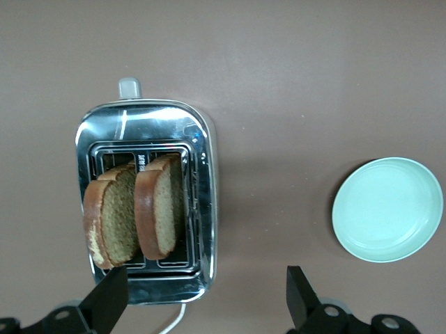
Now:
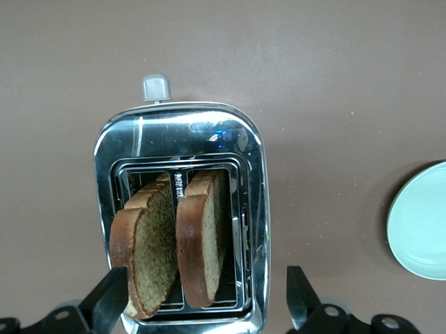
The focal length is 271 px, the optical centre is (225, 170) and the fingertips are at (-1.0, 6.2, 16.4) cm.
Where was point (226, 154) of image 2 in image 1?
[178, 140]
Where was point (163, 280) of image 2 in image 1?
[129, 243]
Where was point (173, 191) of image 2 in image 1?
[137, 168]
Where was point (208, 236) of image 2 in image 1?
[162, 203]
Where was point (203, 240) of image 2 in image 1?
[156, 203]
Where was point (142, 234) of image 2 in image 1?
[110, 200]
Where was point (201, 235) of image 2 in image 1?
[153, 199]
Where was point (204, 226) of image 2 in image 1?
[157, 193]
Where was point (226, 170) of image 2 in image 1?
[179, 153]
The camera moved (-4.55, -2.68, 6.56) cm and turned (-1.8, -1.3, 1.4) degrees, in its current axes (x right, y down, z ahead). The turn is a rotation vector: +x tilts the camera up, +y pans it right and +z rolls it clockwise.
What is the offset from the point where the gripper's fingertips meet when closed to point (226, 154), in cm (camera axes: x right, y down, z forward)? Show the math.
Match in image 1: (178, 140)
Lens distortion: small
Without the rotation = (178, 140) rotated by (1.8, 1.3, -1.4) degrees = (183, 133)
Shift in x = 183 - 226 = -43 px
Pixels from centre = 183 - 225 = -42 px
Depth = (focal length · move right - pixels from centre · move ahead) / shift = (271 · (-4.55) - (-42) · 6.56) / (-43) = (-1233.05 - (-275.52)) / (-43) = -957.53 / (-43) = 22.3 cm
Right of the camera = (x - centre x) · depth / focal length = (226 - 225) · 22.3 / 271 = 0.1 cm
Down from the camera = (y - centre y) · depth / focal length = (154 - 170) · 22.3 / 271 = -1.3 cm
Offset = (right, down, depth) - fingertips = (0.1, -1.3, 22.3) - (-1.0, 6.2, 16.4) = (1.1, -7.5, 5.9) cm
Between the fingers? no
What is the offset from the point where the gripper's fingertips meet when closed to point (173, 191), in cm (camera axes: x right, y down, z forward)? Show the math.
Match in image 1: (137, 168)
Lens distortion: small
Without the rotation = (137, 168) rotated by (1.8, 1.3, -1.4) degrees = (144, 162)
Shift in x = 144 - 173 = -29 px
Pixels from centre = 144 - 225 = -81 px
Depth = (focal length · move right - pixels from centre · move ahead) / shift = (271 · (-4.55) - (-81) · 6.56) / (-29) = (-1233.05 - (-531.36)) / (-29) = -701.69 / (-29) = 24.2 cm
Right of the camera = (x - centre x) · depth / focal length = (173 - 225) · 24.2 / 271 = -4.6 cm
Down from the camera = (y - centre y) · depth / focal length = (191 - 170) · 24.2 / 271 = 1.9 cm
Offset = (right, down, depth) - fingertips = (-4.6, 1.9, 24.2) - (-1.0, 6.2, 16.4) = (-3.6, -4.3, 7.8) cm
Between the fingers? no
